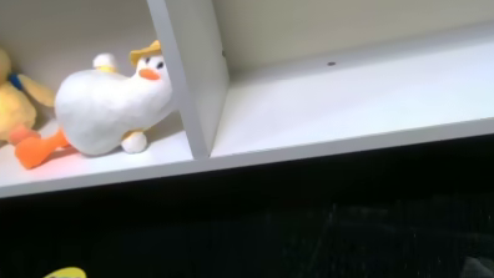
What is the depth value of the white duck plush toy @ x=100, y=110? Roughly 14 in from the viewpoint.
